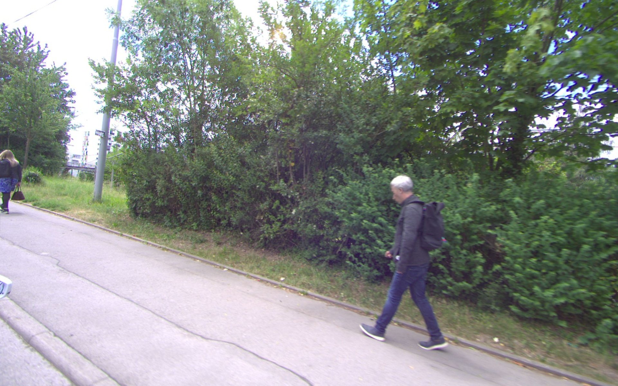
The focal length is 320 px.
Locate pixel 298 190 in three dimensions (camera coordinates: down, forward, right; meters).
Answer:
(-0.23, 6.51, -0.24)

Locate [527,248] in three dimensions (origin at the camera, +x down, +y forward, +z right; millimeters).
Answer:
(590, 4201, 2872)

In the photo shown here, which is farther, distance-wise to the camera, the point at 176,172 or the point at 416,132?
the point at 176,172

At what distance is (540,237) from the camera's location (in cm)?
422

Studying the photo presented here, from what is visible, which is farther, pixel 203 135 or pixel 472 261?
pixel 203 135

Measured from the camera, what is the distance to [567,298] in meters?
3.95

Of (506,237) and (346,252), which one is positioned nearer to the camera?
(506,237)

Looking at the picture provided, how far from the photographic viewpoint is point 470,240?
15.2ft

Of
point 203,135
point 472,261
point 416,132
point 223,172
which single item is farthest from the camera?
point 203,135

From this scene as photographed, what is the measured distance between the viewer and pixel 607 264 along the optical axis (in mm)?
3993

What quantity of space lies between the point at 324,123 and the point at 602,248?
4.35 m

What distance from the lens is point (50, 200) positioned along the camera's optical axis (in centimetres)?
1146

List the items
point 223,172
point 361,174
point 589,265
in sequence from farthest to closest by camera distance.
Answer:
point 223,172, point 361,174, point 589,265

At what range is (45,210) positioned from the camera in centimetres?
986

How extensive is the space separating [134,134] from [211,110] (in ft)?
8.71

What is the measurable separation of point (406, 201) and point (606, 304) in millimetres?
2839

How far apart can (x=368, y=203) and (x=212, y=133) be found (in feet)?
18.4

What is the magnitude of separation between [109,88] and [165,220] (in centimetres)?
564

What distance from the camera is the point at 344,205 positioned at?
519cm

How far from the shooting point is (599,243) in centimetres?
388

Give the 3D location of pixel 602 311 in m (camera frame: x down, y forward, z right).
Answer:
(1.35, 4.06, 3.73)

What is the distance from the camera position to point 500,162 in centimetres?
711

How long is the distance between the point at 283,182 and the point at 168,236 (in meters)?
3.19
